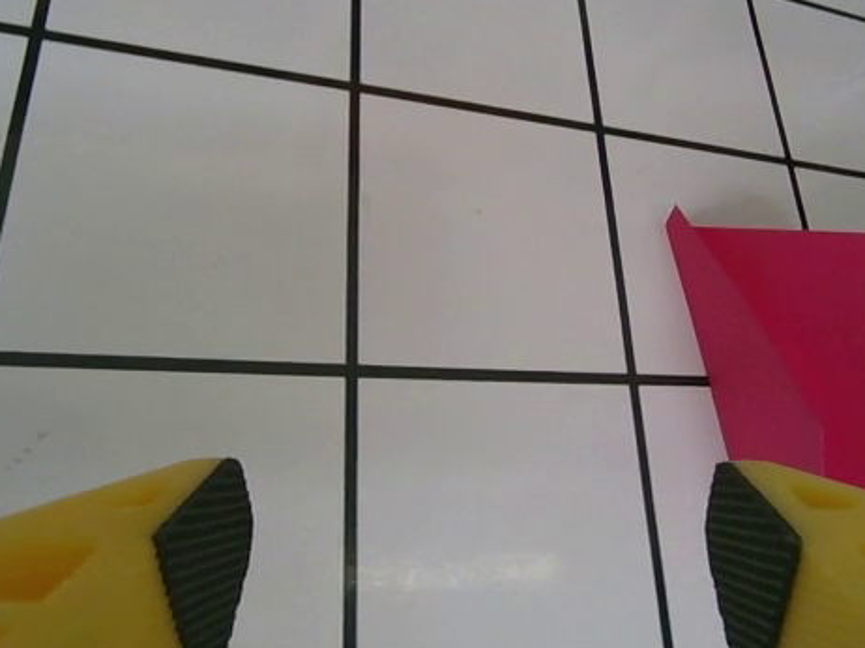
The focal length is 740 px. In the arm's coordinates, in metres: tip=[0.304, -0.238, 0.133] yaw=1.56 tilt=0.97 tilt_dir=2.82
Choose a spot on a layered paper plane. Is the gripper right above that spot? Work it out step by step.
Layered paper plane: pixel (819, 394)
Spot straight below the gripper: (288, 535)
Error right in the picture ~ 0.165 m
Error up in the picture ~ 0.045 m
Picture right, in the arm's axes = (cos(yaw), sin(yaw)) = (cos(1.56), sin(1.56)) = (0.011, 1.000)
Picture up, in the arm's axes = (-sin(yaw), cos(yaw)) = (-1.000, 0.011)
Move = error right * picture right + error up * picture up = 0.165 * (0.011, 1.000) + 0.045 * (-1.000, 0.011) = (-0.043, 0.165) m
New position = tip + move = (0.304, -0.238) + (-0.043, 0.165) = (0.261, -0.073) m
Length of the move = sqrt((-0.043)**2 + 0.165**2) = 0.171 m
Lined up (within 0.02 m)? 0.171 >= 0.02, so no
